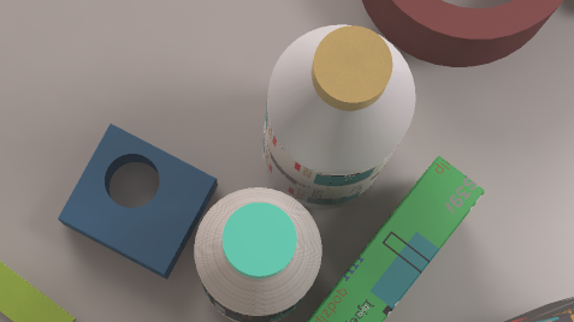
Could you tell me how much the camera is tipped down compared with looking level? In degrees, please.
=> 78
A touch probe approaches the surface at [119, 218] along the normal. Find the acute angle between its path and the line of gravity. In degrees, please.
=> 0
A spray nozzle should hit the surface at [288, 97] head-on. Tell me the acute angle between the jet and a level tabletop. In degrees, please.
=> 30
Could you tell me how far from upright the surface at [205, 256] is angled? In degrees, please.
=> 31
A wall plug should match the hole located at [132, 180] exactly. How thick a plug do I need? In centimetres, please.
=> 3
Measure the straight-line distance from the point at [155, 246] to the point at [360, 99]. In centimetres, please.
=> 17
